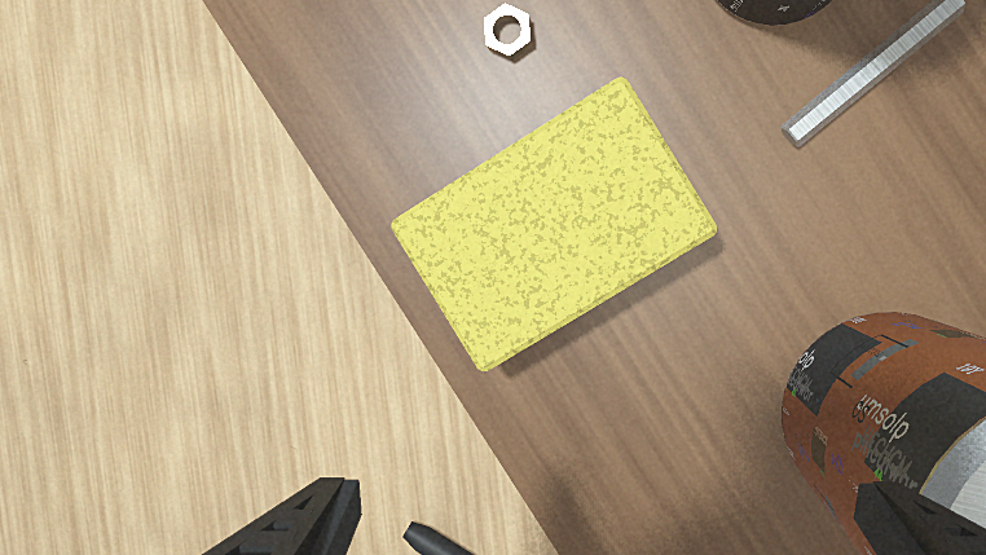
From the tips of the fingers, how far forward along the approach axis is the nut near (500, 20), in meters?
0.168 meters
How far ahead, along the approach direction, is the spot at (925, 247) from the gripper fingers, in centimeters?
14.2 centimeters
